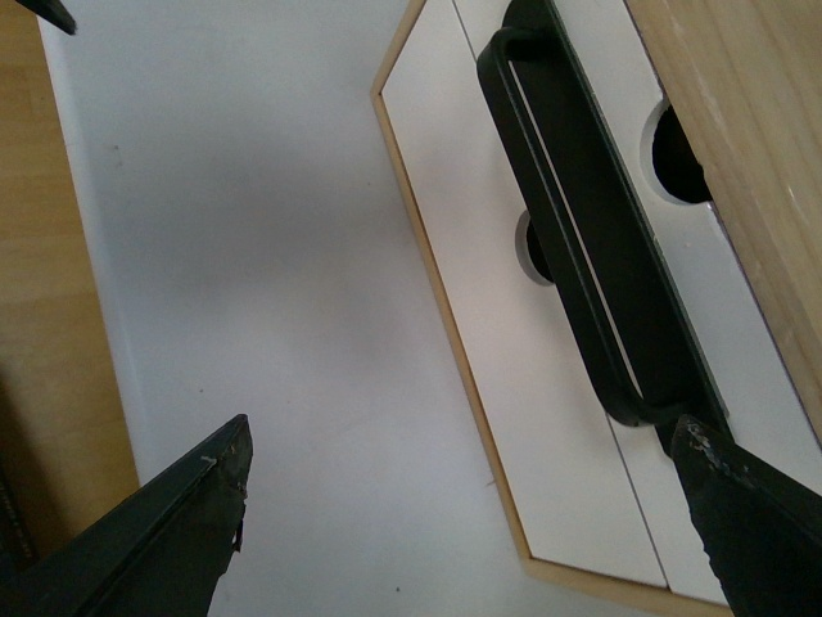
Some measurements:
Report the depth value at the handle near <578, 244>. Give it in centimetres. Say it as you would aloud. Eighteen centimetres.
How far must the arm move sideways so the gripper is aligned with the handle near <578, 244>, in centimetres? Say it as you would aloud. Five centimetres to the right.
